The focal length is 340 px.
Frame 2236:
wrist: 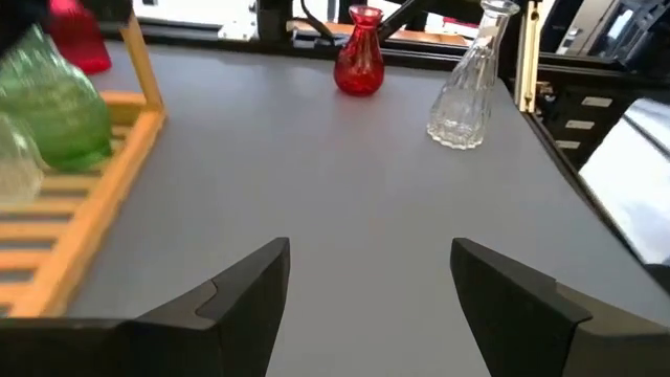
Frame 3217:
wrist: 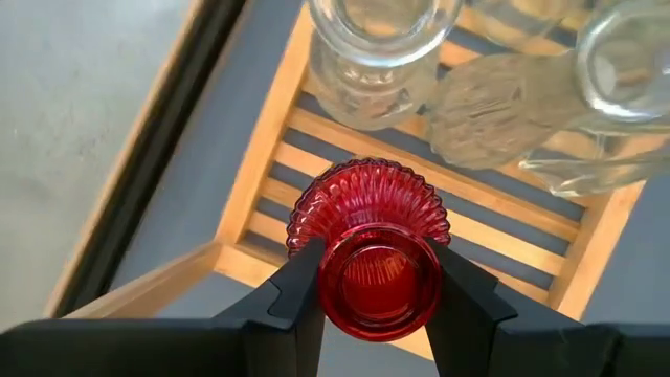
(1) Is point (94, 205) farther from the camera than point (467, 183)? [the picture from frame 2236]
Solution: No.
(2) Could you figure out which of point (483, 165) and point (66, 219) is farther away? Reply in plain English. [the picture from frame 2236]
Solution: Probably point (483, 165).
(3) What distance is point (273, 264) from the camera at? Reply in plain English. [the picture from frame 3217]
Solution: Roughly 9.0 in from the viewpoint.
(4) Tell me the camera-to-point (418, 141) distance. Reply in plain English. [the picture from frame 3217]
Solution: Around 9.5 in.
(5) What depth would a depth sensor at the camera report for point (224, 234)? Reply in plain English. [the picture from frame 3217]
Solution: I'd estimate 9.3 in.
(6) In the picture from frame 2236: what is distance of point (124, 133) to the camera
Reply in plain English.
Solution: Its depth is about 13.7 in.
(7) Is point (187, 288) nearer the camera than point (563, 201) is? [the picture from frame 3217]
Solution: Yes.
